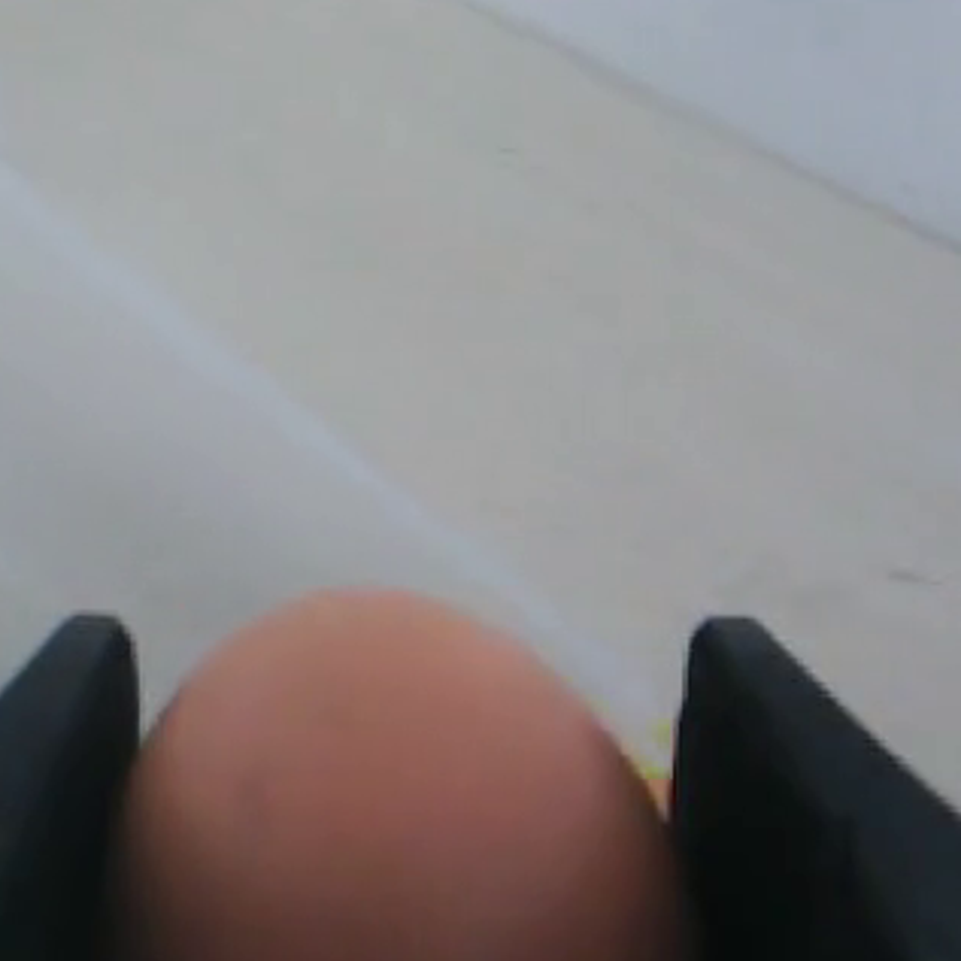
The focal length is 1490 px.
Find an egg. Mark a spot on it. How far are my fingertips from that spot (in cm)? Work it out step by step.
Where the fingertips would meet: at (415, 725), depth: about 12.0 cm
Egg: at (398, 892), depth: about 9.7 cm
Ahead = object depth - fingertip depth = 9.7 - 12.0 = -2.3 cm
Right of the fingertips: about -0.1 cm
Down from the fingertips: about 0.5 cm
Total distance = sqrt(ahead^2 + right^2 + down^2) = sqrt((-2.3)^2 + (-0.1)^2 + 0.5^2) = 2.4 cm
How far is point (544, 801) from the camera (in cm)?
10.3
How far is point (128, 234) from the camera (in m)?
0.422
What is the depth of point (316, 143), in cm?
45.5
